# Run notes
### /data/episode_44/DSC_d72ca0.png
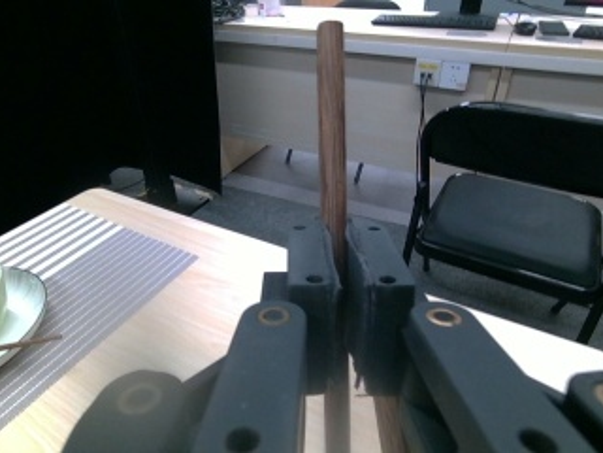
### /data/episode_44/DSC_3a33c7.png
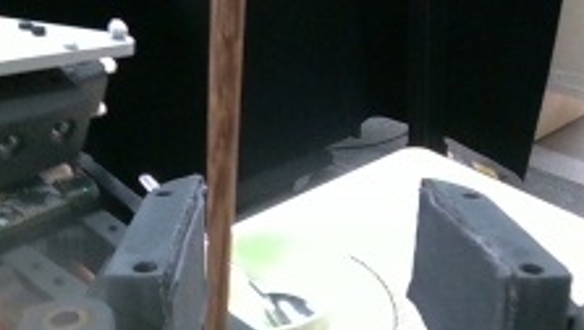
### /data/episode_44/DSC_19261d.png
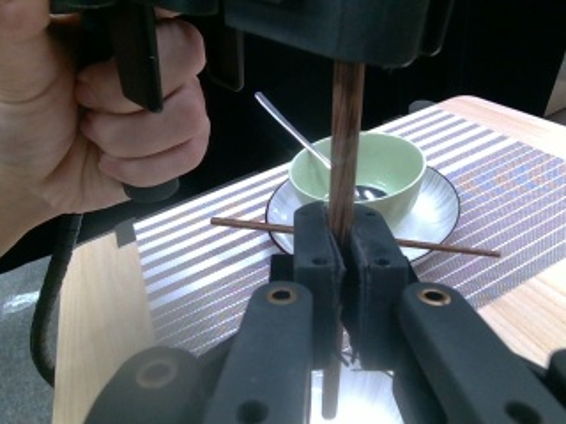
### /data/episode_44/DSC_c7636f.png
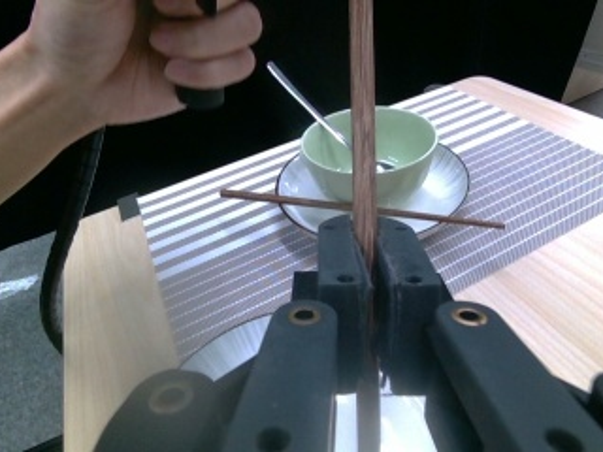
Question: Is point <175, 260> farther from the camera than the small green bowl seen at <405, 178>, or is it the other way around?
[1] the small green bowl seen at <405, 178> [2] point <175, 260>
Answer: [2] point <175, 260>

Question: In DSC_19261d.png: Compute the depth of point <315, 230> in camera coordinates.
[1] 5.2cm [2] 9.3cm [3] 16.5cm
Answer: [2] 9.3cm

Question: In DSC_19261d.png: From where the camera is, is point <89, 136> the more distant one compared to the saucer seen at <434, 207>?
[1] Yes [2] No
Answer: [2] No

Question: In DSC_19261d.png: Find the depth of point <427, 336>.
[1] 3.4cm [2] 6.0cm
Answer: [2] 6.0cm

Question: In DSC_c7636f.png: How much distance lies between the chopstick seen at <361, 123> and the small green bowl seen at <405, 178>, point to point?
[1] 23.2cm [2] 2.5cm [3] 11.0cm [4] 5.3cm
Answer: [1] 23.2cm

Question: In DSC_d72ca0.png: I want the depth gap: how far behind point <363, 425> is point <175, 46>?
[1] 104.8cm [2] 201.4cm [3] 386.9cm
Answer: [1] 104.8cm

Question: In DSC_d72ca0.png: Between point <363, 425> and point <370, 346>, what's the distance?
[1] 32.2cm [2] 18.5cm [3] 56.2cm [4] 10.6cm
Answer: [1] 32.2cm

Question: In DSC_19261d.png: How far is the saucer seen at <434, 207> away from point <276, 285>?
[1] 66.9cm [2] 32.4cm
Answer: [2] 32.4cm

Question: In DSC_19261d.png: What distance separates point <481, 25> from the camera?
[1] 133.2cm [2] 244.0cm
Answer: [1] 133.2cm

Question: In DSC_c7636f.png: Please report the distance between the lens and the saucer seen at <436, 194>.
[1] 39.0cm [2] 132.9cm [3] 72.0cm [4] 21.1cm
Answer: [1] 39.0cm

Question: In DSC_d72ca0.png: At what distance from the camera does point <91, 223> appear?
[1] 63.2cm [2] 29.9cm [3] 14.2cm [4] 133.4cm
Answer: [1] 63.2cm

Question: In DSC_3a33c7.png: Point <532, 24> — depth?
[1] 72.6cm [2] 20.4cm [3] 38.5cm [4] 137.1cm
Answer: [4] 137.1cm

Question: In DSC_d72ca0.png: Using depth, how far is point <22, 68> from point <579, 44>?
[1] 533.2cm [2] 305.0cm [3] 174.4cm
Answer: [3] 174.4cm

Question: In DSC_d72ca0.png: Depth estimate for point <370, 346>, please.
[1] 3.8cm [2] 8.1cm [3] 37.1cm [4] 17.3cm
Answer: [2] 8.1cm

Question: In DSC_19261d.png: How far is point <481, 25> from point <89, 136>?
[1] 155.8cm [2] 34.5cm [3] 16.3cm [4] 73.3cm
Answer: [1] 155.8cm

